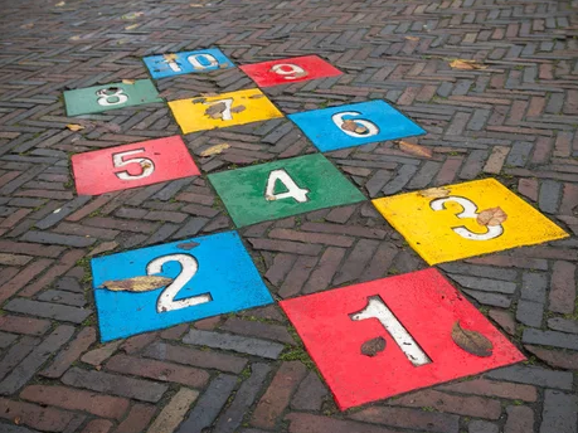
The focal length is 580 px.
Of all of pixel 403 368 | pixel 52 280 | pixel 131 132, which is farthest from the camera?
pixel 131 132

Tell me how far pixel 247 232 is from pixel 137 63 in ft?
9.31

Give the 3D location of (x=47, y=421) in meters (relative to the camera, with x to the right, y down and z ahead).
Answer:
(-0.80, 0.68, 1.93)

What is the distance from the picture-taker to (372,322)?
2.23m

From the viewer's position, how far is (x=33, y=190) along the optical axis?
327cm

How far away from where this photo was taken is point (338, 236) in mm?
2737

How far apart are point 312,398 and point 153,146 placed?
7.24 ft

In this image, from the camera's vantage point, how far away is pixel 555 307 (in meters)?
2.23

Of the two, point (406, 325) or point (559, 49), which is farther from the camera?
point (559, 49)

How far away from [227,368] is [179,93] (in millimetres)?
2789

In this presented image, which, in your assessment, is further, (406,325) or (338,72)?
(338,72)

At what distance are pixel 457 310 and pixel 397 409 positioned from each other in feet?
1.80

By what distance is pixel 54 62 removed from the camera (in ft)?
16.9

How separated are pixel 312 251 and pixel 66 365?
1.12 metres

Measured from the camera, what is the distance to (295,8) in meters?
6.26

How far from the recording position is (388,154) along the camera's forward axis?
3387 millimetres

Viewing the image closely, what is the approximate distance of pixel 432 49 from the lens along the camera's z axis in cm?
486

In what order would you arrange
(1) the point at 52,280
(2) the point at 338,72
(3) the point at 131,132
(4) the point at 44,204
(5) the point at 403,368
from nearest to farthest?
1. (5) the point at 403,368
2. (1) the point at 52,280
3. (4) the point at 44,204
4. (3) the point at 131,132
5. (2) the point at 338,72

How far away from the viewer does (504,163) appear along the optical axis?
126 inches

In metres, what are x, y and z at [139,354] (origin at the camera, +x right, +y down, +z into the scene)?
(-0.55, 0.51, 2.16)

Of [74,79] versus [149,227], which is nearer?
[149,227]

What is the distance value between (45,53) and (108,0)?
1966 mm

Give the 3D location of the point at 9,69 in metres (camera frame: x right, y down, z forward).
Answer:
(-2.40, -1.26, 5.05)
